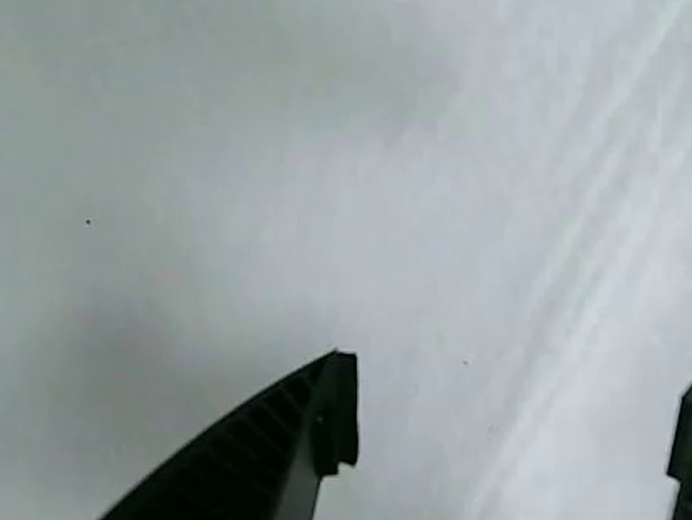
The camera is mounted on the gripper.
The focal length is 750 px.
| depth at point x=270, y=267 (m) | 0.206 |
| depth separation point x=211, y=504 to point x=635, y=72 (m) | 0.087 |
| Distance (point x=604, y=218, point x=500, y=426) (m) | 0.062 |
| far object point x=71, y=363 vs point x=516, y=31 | point x=71, y=363 |
